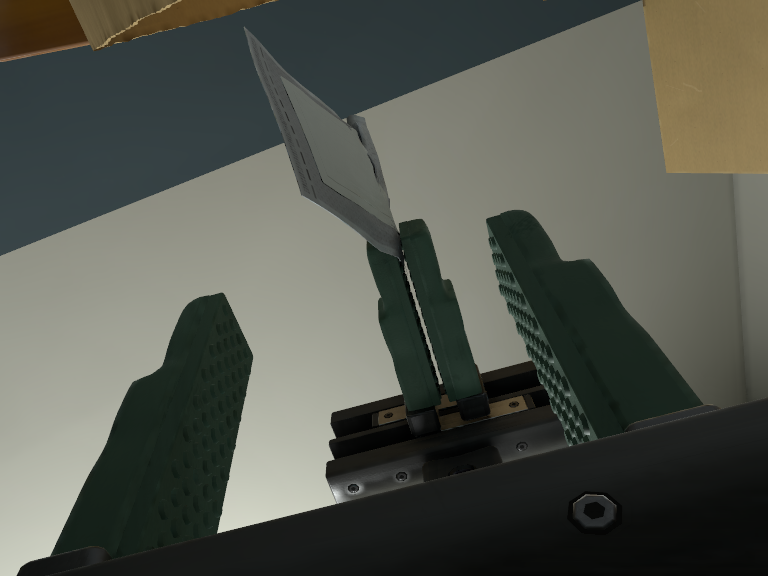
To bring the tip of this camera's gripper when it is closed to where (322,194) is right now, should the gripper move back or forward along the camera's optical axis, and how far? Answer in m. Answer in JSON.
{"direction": "forward", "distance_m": 0.043}

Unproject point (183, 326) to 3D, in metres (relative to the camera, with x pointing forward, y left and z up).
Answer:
(0.139, 0.044, -0.008)

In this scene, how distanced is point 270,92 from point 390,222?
63mm

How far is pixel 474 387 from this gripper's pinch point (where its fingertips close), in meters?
0.122

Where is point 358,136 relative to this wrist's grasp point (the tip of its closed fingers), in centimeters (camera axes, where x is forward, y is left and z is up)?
(10.6, 0.6, 6.2)

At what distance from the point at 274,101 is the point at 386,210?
5.9 centimetres

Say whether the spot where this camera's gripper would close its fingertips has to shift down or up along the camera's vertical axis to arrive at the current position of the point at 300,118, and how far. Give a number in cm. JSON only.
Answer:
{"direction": "up", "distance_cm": 5.8}

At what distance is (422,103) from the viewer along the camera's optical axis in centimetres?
120.4

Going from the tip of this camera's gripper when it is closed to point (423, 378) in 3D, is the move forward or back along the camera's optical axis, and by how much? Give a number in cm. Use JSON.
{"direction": "forward", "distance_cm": 10.4}

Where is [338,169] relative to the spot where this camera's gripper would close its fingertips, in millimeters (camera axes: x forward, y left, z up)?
(66, 11, 41)

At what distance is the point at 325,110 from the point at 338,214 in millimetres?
63

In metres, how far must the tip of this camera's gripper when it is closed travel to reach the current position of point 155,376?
0.052

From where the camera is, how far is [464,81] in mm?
1253

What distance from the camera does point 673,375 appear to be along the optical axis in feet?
0.283

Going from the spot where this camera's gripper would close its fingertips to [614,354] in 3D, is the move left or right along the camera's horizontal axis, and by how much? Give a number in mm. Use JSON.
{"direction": "right", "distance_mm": 38}

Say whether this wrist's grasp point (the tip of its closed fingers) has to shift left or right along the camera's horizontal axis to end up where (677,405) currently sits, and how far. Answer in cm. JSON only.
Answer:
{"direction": "right", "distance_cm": 4.2}

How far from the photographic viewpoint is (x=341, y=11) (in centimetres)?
107.5

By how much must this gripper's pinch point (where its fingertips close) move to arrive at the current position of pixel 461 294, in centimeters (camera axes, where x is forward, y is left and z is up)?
(119.7, -16.9, -1.3)

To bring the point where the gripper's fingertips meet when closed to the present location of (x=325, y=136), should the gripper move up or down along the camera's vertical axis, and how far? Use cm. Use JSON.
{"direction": "up", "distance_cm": 5.4}

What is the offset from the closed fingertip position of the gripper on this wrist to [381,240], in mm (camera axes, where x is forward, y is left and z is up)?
(74, -4, 17)
